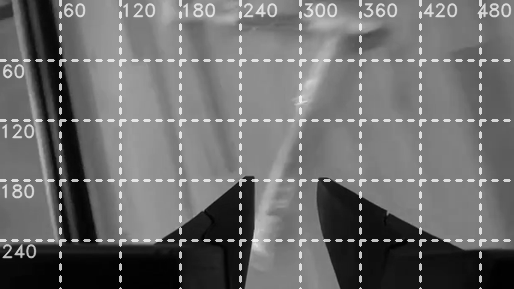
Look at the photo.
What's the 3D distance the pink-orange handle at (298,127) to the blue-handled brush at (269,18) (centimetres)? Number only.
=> 9.1
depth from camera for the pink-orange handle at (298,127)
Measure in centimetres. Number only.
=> 21.6
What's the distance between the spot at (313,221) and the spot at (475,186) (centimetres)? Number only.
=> 12.0
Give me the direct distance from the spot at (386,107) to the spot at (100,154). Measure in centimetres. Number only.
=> 24.6
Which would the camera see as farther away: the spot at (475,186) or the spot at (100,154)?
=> spot at (100,154)
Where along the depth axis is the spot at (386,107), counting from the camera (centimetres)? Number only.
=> 20.5
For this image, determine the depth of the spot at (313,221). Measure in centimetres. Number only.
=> 21.1
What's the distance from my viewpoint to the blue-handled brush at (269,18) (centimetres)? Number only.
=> 21.8
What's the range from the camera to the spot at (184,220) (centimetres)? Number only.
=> 22.9
